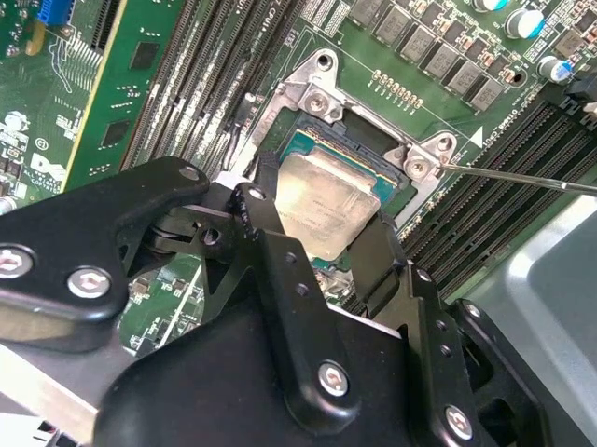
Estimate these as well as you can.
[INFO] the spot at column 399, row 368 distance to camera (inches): 3.2
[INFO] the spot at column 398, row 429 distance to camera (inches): 2.6
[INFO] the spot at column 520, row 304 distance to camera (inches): 6.1
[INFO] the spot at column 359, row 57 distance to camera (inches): 5.1
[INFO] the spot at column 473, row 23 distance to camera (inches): 4.8
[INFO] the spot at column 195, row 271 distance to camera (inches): 7.2
